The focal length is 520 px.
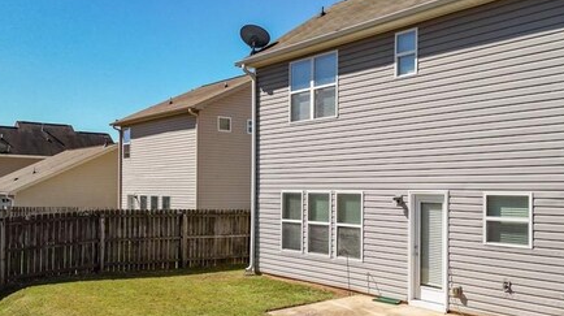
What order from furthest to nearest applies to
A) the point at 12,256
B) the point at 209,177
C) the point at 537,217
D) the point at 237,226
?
the point at 209,177
the point at 237,226
the point at 12,256
the point at 537,217

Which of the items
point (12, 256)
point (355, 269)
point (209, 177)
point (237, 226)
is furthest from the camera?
point (209, 177)

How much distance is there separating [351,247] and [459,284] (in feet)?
8.83

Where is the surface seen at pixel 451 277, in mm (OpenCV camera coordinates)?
(2801, 1975, 8258)

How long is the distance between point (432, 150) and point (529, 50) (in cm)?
227

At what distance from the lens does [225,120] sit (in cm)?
1996

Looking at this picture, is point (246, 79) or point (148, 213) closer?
point (148, 213)

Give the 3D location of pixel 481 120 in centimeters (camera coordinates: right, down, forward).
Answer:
(317, -60, 799)

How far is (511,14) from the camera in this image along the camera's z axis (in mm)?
7703

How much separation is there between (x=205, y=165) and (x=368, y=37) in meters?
10.4

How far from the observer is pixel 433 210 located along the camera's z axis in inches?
347

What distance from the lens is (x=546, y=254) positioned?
692 centimetres

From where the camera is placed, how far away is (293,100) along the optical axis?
12076mm

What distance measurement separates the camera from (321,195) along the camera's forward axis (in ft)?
36.9

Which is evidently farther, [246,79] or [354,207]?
[246,79]

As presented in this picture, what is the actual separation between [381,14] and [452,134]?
290cm

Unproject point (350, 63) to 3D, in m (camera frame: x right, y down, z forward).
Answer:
(1.41, -1.94, 10.61)

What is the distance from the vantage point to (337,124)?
1087 centimetres

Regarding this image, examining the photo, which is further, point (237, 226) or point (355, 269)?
point (237, 226)

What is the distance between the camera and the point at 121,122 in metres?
23.7

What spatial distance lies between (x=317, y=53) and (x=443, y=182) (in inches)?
174

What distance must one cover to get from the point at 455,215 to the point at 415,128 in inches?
70.1

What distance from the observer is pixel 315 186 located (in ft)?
37.2
